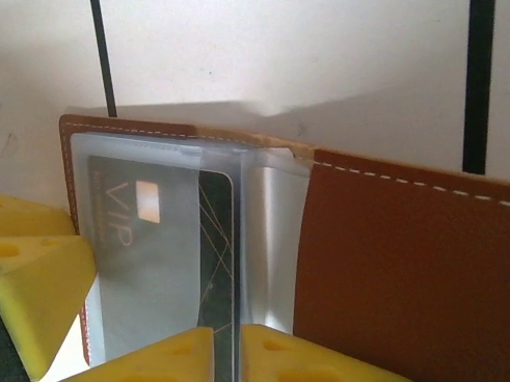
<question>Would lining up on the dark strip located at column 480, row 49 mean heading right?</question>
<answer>Yes.</answer>
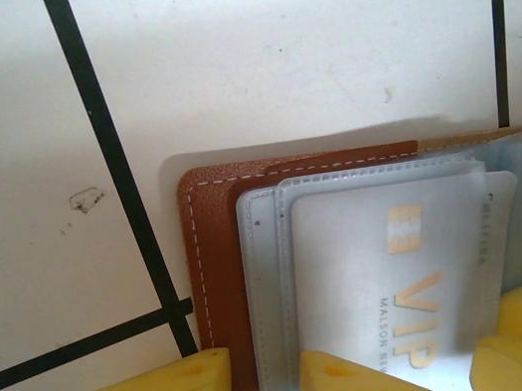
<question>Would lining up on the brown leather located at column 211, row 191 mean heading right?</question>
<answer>No.</answer>
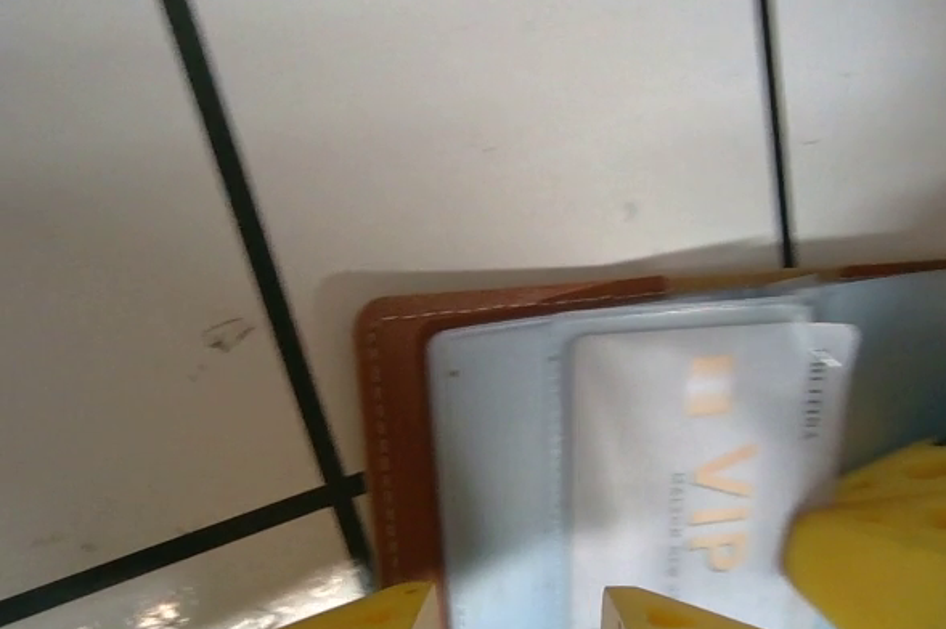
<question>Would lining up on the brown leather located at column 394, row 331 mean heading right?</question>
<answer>No.</answer>
